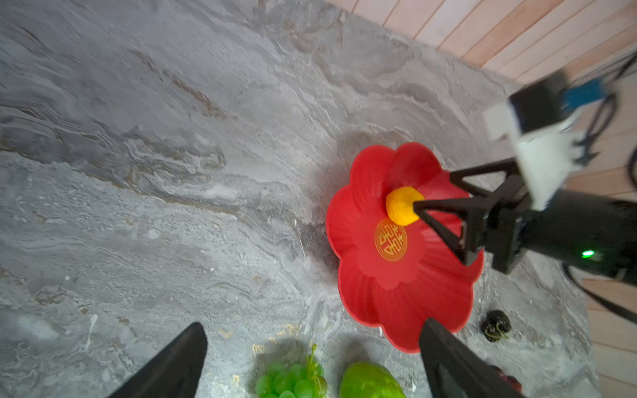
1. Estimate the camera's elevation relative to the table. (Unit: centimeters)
The camera is at 28.5 cm.
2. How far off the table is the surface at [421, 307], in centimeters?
It's 2.2 cm up.
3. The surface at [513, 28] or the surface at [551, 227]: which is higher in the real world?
It's the surface at [551, 227].
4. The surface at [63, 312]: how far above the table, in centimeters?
It's 0.0 cm up.
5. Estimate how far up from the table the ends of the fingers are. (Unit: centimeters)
I'd estimate 18.9 cm.
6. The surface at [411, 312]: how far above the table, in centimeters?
Its height is 2.2 cm.
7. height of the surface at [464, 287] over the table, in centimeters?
Its height is 4.5 cm.
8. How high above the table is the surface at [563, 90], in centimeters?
Its height is 20.9 cm.
